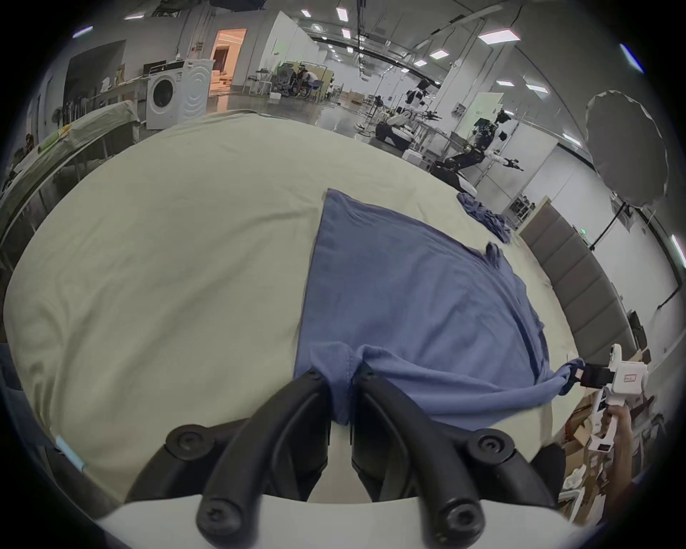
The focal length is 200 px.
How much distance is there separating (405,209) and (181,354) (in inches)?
19.53

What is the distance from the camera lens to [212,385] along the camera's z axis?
0.422ft

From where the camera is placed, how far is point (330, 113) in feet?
13.27

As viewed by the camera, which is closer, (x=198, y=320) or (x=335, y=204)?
(x=198, y=320)

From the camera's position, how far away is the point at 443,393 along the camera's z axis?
18.5 cm

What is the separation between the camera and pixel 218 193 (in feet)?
0.90

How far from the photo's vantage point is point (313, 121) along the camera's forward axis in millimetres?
2890

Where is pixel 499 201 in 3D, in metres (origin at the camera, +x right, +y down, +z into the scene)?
(2.342, -1.099, 2.314)

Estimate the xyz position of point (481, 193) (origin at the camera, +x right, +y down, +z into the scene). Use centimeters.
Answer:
(234.9, -138.7, 274.5)

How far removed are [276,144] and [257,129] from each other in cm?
17.3

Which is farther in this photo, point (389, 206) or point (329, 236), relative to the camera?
point (389, 206)

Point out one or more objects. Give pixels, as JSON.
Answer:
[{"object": "padded headboard", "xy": [580, 282]}, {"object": "washing machine", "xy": [177, 93]}]

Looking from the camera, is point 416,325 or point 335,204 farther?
point 335,204

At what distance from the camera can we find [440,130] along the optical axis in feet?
9.29

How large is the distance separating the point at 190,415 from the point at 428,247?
0.43 metres

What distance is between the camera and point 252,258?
0.22m

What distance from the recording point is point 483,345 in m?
0.26

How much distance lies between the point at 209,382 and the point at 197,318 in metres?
0.06
